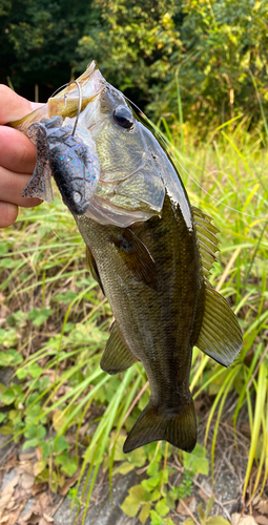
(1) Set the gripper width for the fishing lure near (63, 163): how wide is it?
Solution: 3.4 cm
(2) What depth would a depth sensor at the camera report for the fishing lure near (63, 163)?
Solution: 21.4 cm
